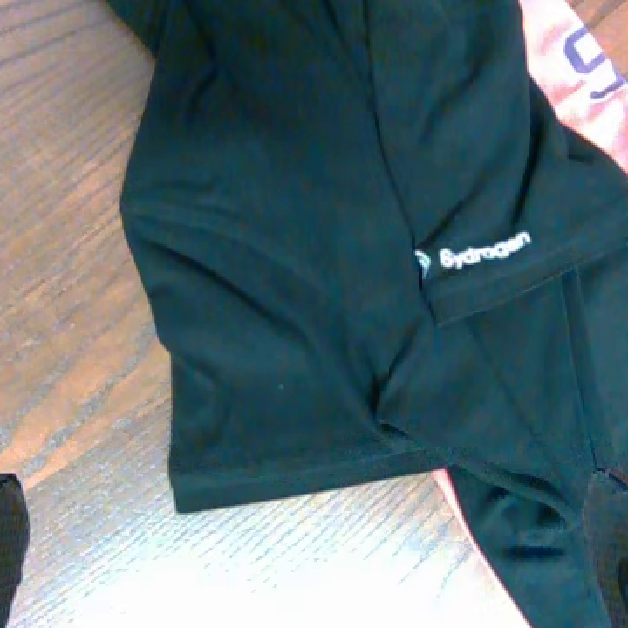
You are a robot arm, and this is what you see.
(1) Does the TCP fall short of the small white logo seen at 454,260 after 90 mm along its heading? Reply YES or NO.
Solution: YES
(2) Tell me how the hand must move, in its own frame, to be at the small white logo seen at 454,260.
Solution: 81 mm right, 29 mm down and 215 mm forward
